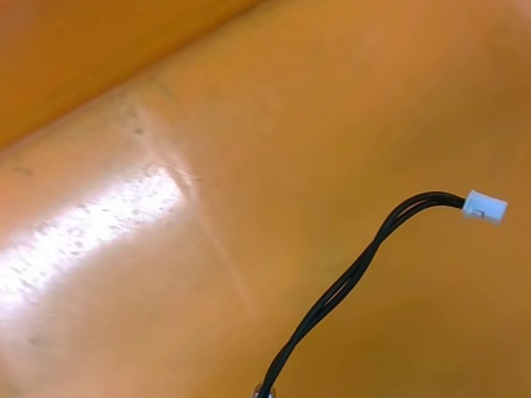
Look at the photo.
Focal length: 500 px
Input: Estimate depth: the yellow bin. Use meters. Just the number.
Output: 0.159
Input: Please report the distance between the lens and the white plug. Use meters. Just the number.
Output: 0.160
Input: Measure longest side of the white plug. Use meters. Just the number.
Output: 0.013
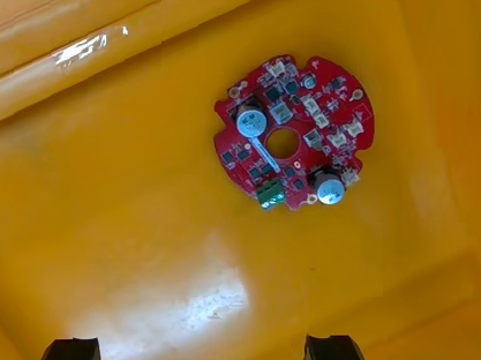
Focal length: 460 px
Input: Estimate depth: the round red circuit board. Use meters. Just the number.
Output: 0.255
